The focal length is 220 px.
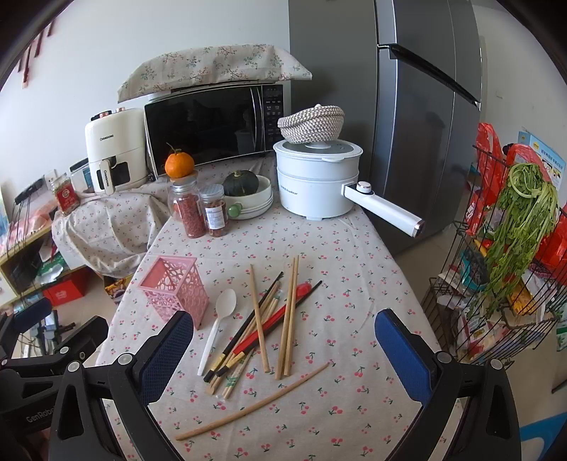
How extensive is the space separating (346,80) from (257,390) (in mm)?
839

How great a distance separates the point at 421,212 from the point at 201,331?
90.6 cm

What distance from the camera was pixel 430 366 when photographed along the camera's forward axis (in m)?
0.059

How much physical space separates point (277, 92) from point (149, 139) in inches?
17.12

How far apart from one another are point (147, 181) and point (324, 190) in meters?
0.623

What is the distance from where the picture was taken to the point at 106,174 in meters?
0.479

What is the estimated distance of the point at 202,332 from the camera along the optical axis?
0.323 meters

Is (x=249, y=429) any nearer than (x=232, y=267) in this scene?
Yes

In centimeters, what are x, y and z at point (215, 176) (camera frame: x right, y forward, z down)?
(-24.0, 70.2, -25.2)

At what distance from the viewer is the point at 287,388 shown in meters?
0.249

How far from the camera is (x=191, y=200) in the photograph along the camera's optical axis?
46.6 centimetres

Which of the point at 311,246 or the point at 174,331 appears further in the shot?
the point at 311,246

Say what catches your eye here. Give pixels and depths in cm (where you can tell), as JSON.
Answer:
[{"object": "white plastic spoon", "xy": [226, 303], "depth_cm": 35.7}, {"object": "empty pink perforated utensil holder", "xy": [175, 287]}, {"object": "red spoon", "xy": [304, 289], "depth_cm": 38.5}]

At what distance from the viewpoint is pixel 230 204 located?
0.528m

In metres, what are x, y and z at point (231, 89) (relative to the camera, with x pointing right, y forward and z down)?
(-0.163, 0.521, -0.485)

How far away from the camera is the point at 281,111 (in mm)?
629

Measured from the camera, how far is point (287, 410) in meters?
0.225
